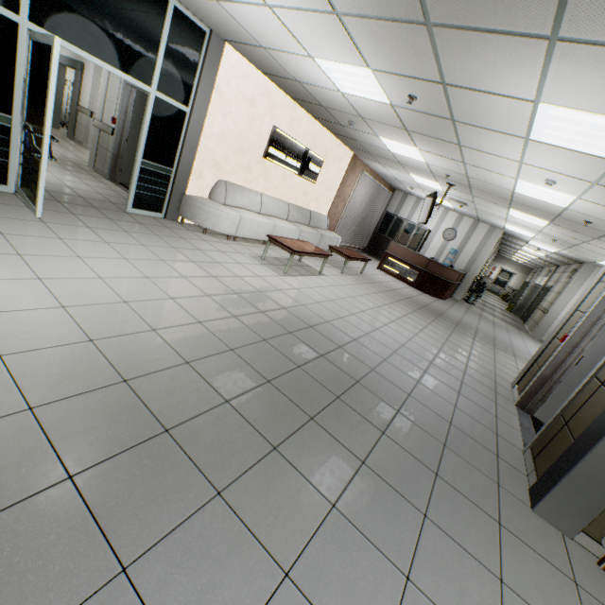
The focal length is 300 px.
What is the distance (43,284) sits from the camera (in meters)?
2.65

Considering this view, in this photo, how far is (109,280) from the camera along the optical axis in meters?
3.15

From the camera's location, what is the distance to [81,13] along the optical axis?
12.7 ft

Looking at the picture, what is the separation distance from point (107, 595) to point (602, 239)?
10174mm

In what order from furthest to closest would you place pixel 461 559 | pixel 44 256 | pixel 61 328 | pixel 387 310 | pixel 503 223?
pixel 503 223
pixel 387 310
pixel 44 256
pixel 61 328
pixel 461 559

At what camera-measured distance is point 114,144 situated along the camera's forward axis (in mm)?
6859

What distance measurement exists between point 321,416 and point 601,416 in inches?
88.8

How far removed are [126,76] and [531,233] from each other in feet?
39.5

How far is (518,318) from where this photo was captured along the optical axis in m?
17.0

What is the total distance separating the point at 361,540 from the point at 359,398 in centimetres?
140

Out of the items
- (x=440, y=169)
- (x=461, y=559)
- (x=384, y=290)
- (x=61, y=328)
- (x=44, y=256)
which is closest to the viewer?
(x=461, y=559)

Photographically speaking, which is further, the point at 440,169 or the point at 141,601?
the point at 440,169

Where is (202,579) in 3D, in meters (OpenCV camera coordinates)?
(-0.42, 1.18, 1.29)

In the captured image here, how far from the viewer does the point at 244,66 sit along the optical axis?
18.9 ft

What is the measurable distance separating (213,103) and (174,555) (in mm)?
6595

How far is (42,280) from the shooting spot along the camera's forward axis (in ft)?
8.84

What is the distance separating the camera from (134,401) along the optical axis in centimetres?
195

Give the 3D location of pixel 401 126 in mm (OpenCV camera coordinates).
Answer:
(1814, -3237, 5555)

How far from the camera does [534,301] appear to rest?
53.1 feet

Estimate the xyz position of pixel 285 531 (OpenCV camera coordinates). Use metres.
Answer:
(-0.09, 1.21, 1.60)

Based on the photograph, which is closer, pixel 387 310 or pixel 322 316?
pixel 322 316

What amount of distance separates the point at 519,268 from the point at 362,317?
92.4ft

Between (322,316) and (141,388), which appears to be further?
(322,316)
